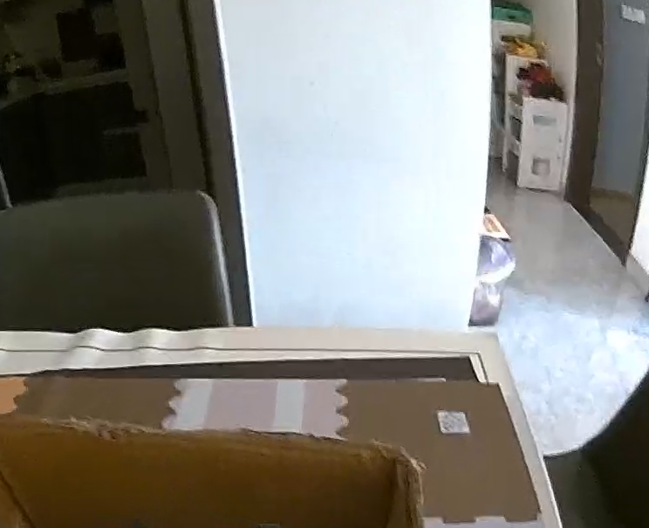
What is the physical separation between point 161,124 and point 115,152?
193.9 centimetres

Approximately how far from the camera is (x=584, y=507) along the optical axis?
618mm

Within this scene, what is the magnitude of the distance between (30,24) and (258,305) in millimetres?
2969

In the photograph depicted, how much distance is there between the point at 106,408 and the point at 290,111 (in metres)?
0.906

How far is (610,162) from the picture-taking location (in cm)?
298.3

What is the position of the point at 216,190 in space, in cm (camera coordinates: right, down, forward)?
(-25.6, -18.4, 130.0)

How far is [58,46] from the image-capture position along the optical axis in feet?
10.320

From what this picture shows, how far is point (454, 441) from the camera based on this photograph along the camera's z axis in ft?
1.421

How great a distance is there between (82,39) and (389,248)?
2.873 metres

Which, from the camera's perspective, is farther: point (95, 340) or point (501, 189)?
point (501, 189)

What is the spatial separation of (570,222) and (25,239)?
2.934m

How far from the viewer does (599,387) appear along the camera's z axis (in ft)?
5.426

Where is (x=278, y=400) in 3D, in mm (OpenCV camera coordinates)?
(-41, 123, 476)

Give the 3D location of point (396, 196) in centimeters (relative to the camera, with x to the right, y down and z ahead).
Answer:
(17.8, -16.7, 130.8)

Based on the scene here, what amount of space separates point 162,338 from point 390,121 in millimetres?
847

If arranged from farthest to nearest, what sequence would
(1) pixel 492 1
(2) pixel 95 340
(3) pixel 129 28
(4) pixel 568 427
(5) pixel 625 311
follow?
1. (1) pixel 492 1
2. (5) pixel 625 311
3. (4) pixel 568 427
4. (3) pixel 129 28
5. (2) pixel 95 340

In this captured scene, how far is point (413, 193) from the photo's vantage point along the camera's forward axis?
130.3cm

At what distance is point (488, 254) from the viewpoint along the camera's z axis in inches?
74.69

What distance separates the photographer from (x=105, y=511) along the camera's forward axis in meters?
0.259

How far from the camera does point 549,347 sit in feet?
6.030

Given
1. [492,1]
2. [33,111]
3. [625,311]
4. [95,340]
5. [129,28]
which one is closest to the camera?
[95,340]

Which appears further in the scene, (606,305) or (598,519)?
(606,305)

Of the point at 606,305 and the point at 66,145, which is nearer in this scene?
the point at 606,305
